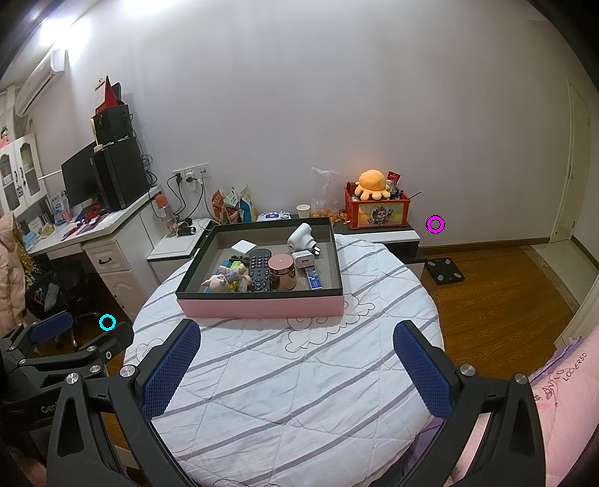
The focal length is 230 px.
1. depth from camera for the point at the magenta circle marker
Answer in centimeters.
around 141.5 centimetres
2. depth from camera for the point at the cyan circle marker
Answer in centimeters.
around 128.1 centimetres
